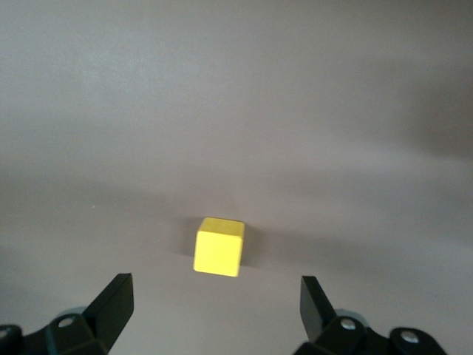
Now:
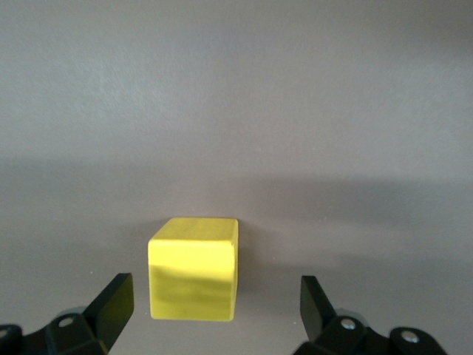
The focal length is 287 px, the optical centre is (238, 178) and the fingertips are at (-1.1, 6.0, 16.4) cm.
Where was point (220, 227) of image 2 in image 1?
[235, 226]
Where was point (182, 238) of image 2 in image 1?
[216, 232]
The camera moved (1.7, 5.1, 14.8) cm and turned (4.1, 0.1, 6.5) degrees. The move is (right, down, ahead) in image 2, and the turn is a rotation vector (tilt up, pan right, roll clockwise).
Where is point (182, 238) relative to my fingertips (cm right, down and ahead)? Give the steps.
In image 1: (216, 232)
Lens distortion: small
Without the rotation = (216, 232) rotated by (-4.1, -0.1, -6.5) degrees = (223, 256)
Parallax in x = 223 - 182 = 41 px
Pixels from centre = 223 - 238 = -15 px
Depth = (focal length * move right - pixels from centre * move ahead) / parallax = (287 * 1.7 - (-15) * 14.8) / 41 = (487.9 - (-222)) / 41 = 709.9 / 41 = 17.3 cm
Right of the camera = (x - centre x) * depth / focal length = (182 - 238) * 17.3 / 287 = -3.4 cm
Down from the camera = (y - centre y) * depth / focal length = (238 - 178) * 17.3 / 287 = 3.6 cm
From the fingertips = (right, down, depth) - fingertips = (-3.4, 3.6, 17.3) - (-1.1, 6.0, 16.4) = (-2.3, -2.4, 0.9) cm
Between the fingers? no
